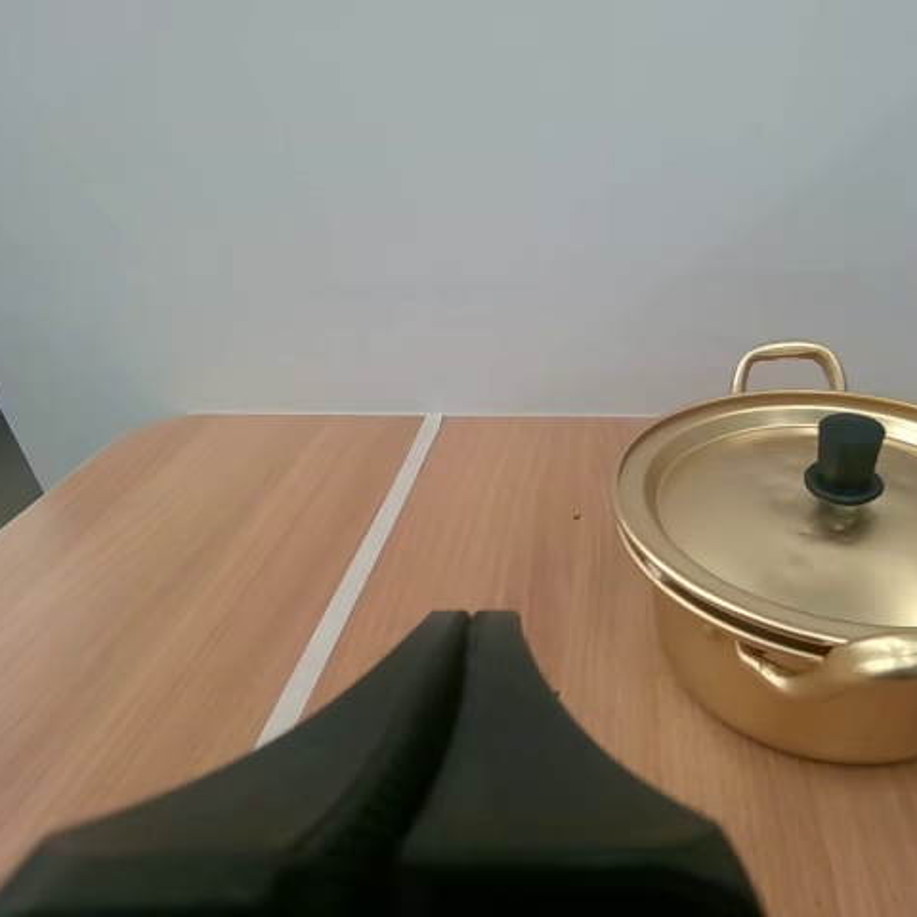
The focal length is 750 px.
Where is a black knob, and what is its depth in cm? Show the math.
Position in the image: (841, 478)
Endpoints: (844, 413), (844, 505)
Span in pixels = 505 - 413 = 92 px
Actual span ≈ 3.3 cm
Distance from the camera = focal length × actual span / span in pixels = 750 × 3.3 / 92 = 26.9 cm
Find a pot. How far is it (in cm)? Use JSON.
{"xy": [868, 564], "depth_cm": 24.1}
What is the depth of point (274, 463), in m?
0.465
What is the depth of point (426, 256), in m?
0.456
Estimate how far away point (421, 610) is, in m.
0.338
